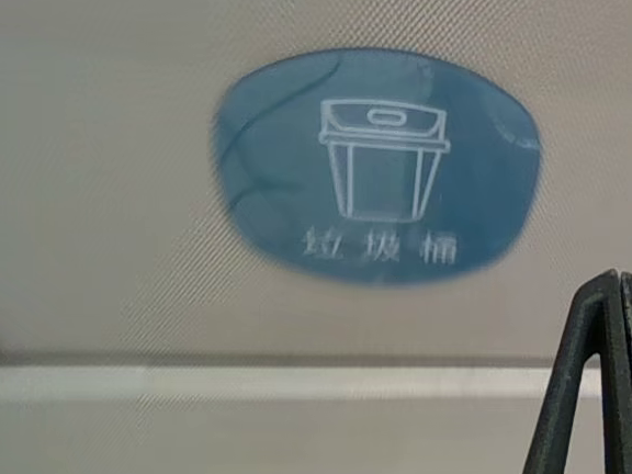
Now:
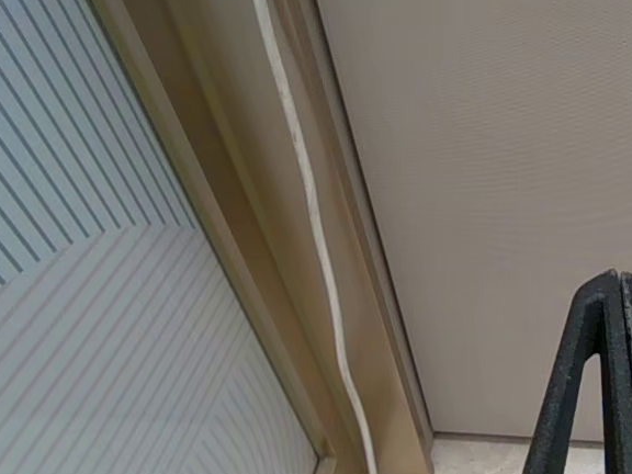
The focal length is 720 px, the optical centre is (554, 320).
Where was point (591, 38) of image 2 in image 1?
[350, 451]
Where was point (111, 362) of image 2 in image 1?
out of view
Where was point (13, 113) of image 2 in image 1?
out of view
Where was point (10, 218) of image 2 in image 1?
out of view
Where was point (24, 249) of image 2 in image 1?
out of view
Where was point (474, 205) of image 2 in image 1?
out of view
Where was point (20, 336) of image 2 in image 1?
out of view
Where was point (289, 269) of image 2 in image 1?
out of view
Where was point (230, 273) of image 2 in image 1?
out of view
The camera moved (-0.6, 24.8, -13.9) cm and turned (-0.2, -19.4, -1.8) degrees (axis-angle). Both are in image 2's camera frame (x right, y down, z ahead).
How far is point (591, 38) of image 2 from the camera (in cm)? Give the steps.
Same point in image 1: (350, 451)
Lens distortion: small
With the camera's turn undone = (350, 451) rotated by (0.2, 19.4, 1.8) degrees = (595, 441)
Parallax in y = 441 - 38 = 403 px
Pixels from centre = 441 - 320 = 121 px
Depth = (focal length · move down - pixels from centre · move ahead) / parallax = (720 · 24.8 - 121 · (-13.9)) / 403 = (17856 - (-1681.9)) / 403 = 19537.9 / 403 = 48.5 cm
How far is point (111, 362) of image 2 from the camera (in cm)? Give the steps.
Same point in image 1: out of view, so can't triangulate
Depth ≈ 42.9 cm
